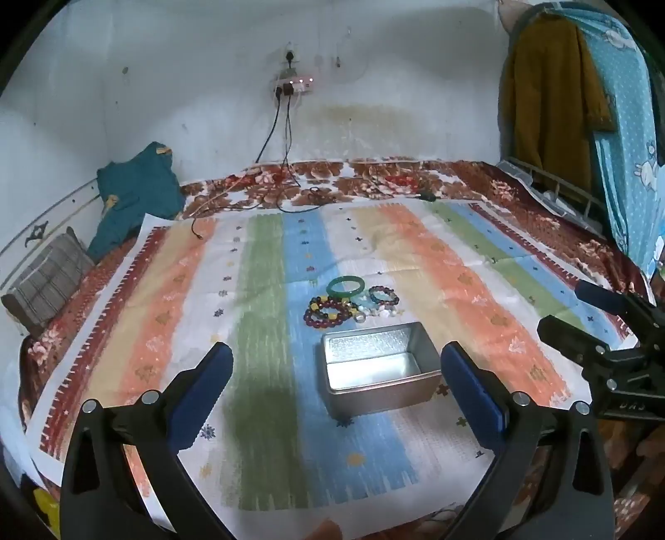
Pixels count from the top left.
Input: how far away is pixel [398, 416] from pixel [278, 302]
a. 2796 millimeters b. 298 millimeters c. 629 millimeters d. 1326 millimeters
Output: b.
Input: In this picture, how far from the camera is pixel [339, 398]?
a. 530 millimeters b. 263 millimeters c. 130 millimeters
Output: b.
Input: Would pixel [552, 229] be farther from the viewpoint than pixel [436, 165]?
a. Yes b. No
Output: b.
